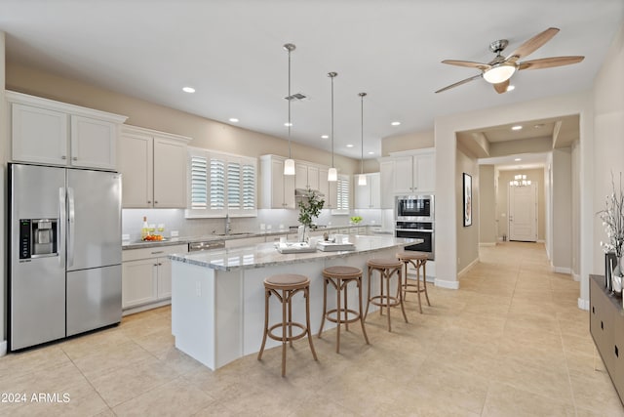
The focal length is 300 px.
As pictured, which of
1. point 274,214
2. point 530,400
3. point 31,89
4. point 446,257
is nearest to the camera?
point 530,400

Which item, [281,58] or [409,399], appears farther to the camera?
[281,58]

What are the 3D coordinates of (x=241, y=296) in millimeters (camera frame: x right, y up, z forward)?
(-652, -809, 2775)

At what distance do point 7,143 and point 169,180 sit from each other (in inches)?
71.0

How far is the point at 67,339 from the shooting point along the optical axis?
3.21m

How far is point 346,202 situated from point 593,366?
20.8ft

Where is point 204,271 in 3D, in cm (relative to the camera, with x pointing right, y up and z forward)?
(-95, -55, 266)

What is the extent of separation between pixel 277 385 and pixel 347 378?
0.57 meters

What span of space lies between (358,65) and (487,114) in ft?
8.77

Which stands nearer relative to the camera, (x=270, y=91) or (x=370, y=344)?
(x=370, y=344)

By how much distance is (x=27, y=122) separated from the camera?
3041mm

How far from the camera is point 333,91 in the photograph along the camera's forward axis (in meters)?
4.10

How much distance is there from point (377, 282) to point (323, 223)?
167 inches

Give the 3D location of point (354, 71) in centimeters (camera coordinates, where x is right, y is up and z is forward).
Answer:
(50, 160, 353)

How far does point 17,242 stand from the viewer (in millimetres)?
2877

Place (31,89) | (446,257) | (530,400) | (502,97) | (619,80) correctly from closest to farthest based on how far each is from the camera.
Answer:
(530,400), (619,80), (31,89), (502,97), (446,257)

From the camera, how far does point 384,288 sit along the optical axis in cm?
415

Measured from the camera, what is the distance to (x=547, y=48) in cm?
301

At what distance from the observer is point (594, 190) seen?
387 centimetres

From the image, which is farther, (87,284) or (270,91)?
(270,91)

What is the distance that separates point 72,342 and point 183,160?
269 centimetres

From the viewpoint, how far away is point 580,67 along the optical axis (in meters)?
3.44

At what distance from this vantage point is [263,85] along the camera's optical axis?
3879 millimetres
